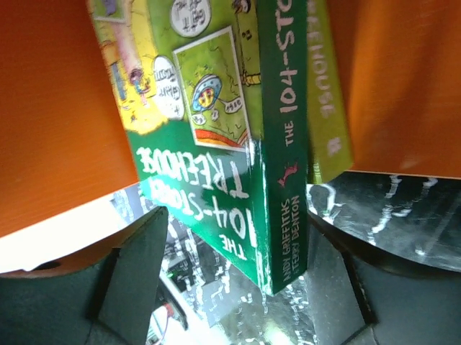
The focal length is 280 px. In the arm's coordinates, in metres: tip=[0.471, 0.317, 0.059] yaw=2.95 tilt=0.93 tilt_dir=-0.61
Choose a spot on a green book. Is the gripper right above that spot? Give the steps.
Green book: pixel (209, 73)
Going straight down, the gripper lands at: (230, 212)
Error right in the image ≈ 0.009 m (measured parallel to the ground, though from here the point appears left of the landing spot)
Error up in the image ≈ 0.073 m
Image right, in the arm's axes = (cos(yaw), sin(yaw)) = (cos(2.95), sin(2.95)) = (-0.982, 0.190)
Image up, in the arm's axes = (-sin(yaw), cos(yaw)) = (-0.190, -0.982)
Move = error right · image right + error up · image up = 0.009 · (-0.982, 0.190) + 0.073 · (-0.190, -0.982) = (-0.023, -0.070) m
Target = tip + move = (0.471, 0.317) + (-0.023, -0.070) = (0.448, 0.247) m
Length of the move = √((-0.023)² + (-0.070)²) = 0.074 m
Lined up (within 0.02 m)? 0.074 ≥ 0.02, so no
